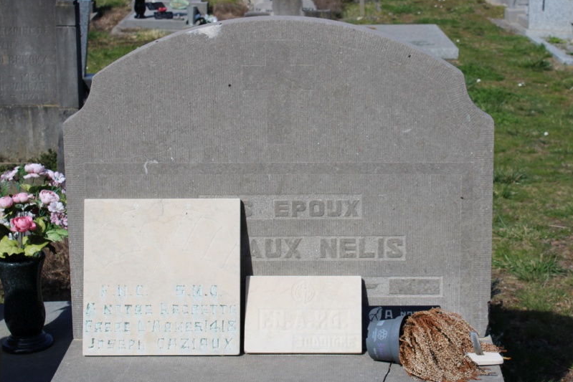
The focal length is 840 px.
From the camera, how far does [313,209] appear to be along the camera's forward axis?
3.72 m

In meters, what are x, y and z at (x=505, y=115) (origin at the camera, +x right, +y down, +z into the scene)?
(2.54, -0.87, 9.70)

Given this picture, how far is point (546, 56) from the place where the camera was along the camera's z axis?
13.2 meters

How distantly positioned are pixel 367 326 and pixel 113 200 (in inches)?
49.2

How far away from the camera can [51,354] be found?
426 cm

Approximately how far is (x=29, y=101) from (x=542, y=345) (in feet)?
18.3

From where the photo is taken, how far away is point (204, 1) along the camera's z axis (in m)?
17.2

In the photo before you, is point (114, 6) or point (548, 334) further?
point (114, 6)

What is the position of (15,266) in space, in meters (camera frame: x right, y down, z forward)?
(-1.33, 0.37, 4.17)

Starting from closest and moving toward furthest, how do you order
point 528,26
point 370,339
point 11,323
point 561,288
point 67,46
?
point 370,339 → point 11,323 → point 561,288 → point 67,46 → point 528,26

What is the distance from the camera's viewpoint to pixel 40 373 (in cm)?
407

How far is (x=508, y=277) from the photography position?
18.2ft

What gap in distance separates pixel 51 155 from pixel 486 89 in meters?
5.65

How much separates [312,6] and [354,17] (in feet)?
7.41

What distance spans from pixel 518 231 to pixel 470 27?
10.4 metres

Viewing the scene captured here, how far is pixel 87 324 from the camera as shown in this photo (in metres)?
3.67

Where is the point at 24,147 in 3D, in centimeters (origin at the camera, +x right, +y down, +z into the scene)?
(-258, -43, 837)

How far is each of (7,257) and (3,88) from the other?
4390 millimetres

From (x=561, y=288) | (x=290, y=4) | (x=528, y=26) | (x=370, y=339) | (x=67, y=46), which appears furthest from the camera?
(x=528, y=26)

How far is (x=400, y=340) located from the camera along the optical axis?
3.51 m

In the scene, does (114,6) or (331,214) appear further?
(114,6)

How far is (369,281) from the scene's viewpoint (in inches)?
149

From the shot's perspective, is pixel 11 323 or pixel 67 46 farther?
pixel 67 46
